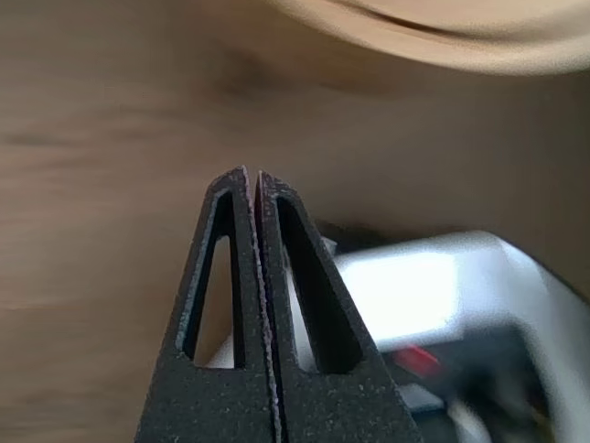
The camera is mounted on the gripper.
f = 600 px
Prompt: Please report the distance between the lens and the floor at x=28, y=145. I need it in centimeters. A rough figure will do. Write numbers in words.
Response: Eighty-five centimetres

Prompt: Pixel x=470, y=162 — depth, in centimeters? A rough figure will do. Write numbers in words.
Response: Ninety-eight centimetres

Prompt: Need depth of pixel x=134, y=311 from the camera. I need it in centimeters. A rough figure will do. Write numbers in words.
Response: Ninety-two centimetres

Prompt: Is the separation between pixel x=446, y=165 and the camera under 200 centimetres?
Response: Yep

